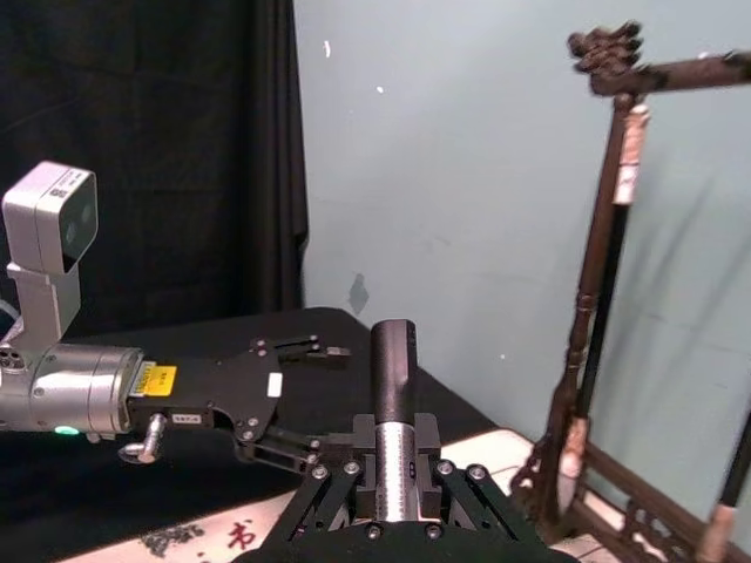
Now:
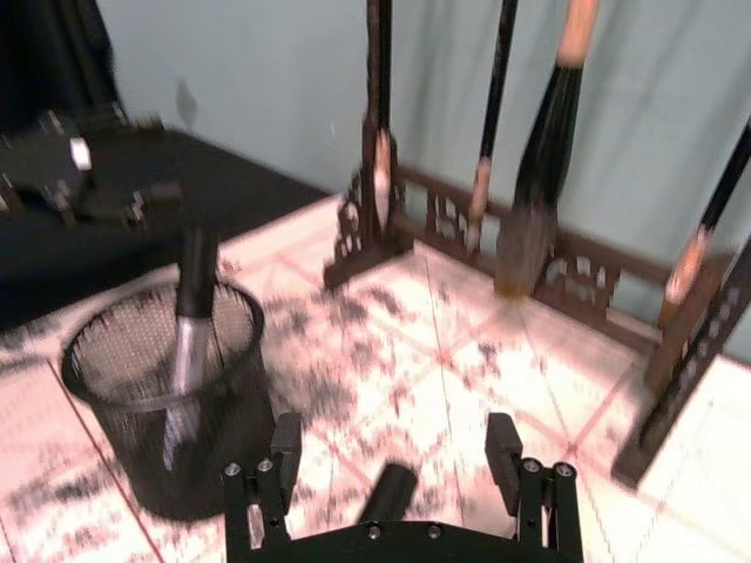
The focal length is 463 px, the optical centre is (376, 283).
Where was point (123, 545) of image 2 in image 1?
out of view
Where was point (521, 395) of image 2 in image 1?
out of view
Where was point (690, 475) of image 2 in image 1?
out of view
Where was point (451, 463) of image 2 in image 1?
out of view
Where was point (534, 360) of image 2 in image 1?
out of view
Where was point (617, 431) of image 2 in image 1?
out of view
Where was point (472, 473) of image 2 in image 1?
out of view
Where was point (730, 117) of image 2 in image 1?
out of view
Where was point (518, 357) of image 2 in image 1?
out of view
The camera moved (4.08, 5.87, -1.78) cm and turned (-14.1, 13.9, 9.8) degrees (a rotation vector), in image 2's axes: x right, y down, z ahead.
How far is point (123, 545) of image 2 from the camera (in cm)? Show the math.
Match in image 1: out of view, so can't triangulate
Depth by eye ≈ 26.2 cm
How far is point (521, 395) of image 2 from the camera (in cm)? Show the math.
Match in image 1: out of view, so can't triangulate
Depth by eye ≈ 35.1 cm
